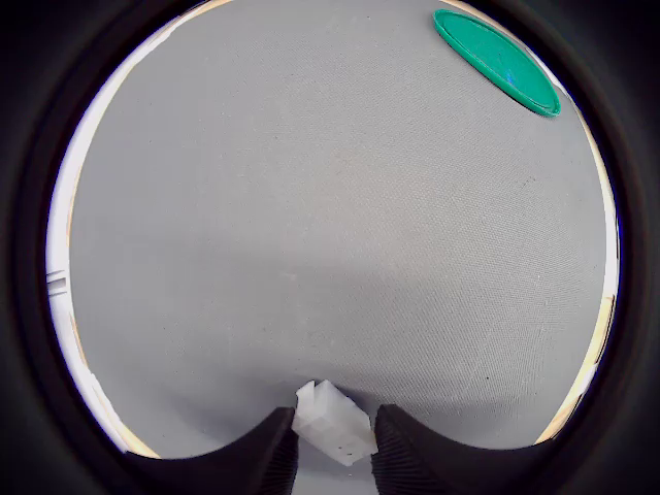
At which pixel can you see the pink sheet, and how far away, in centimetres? Not visible.
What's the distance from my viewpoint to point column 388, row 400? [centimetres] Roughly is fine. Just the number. 8
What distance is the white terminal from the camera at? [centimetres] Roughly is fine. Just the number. 6
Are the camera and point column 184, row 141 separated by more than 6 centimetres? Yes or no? Yes.
